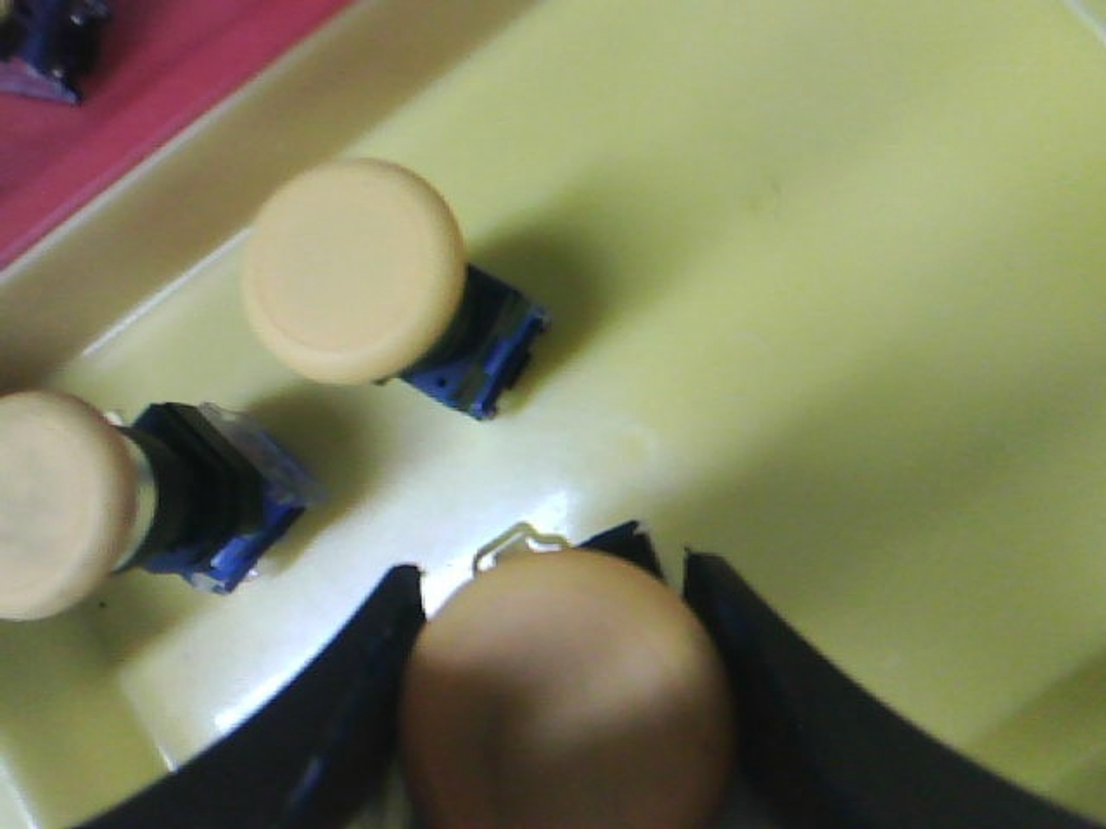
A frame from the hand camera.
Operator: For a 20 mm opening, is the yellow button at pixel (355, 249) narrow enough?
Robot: No
